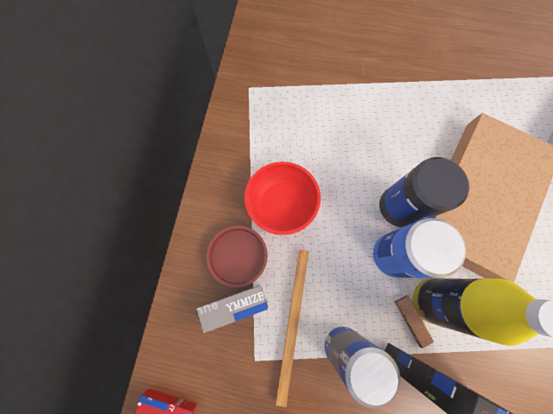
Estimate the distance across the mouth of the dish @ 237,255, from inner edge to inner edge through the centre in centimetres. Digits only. 8.0
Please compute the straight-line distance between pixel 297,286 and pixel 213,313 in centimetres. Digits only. 11.9
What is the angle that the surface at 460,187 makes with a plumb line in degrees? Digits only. 90
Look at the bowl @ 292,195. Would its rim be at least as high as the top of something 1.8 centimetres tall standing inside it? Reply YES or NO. YES
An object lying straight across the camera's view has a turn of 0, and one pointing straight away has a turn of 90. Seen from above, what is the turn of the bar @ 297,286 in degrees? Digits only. 80
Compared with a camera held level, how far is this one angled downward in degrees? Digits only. 76
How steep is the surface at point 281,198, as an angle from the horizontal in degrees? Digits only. 0
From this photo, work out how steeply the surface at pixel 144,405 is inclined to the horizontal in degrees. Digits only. 0
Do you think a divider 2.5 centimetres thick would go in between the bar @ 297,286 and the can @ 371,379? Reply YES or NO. YES
